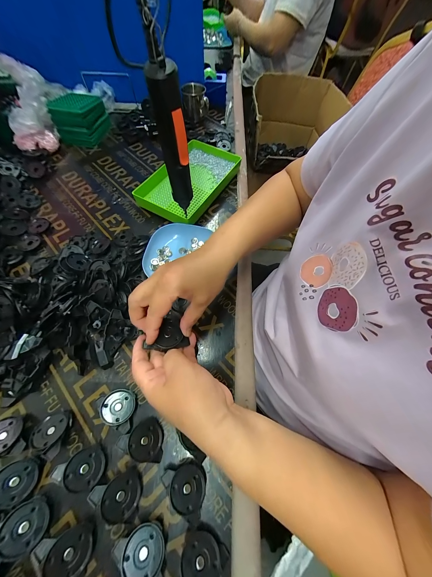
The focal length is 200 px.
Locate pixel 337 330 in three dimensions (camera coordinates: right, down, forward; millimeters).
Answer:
(122, 42, 200)

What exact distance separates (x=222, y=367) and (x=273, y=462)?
0.496 ft

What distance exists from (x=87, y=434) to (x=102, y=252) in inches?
11.65

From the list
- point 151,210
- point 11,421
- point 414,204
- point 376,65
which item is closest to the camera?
point 414,204

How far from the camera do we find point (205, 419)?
17.8 cm

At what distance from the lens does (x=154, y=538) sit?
0.732ft

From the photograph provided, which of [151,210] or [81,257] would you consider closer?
[81,257]

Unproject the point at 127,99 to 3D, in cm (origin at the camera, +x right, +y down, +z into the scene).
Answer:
(-28.2, -60.1, 63.7)

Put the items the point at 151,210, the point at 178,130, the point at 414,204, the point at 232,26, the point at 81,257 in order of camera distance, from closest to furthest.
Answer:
the point at 414,204
the point at 178,130
the point at 81,257
the point at 151,210
the point at 232,26

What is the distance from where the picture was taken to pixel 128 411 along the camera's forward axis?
27.2cm

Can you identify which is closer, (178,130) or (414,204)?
(414,204)

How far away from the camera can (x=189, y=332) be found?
27.3cm

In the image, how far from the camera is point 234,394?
299mm

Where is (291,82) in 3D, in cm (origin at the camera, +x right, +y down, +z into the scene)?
(28.3, -76.6, 74.4)

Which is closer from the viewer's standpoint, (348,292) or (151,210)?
(348,292)

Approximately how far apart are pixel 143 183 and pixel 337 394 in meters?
0.504

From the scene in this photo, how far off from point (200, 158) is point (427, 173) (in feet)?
1.632

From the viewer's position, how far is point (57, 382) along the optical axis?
30.0 cm

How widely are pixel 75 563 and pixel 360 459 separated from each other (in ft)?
1.127

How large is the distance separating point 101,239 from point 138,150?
332 millimetres

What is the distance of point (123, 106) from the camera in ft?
2.154

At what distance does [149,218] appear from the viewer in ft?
1.476

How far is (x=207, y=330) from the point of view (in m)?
0.343
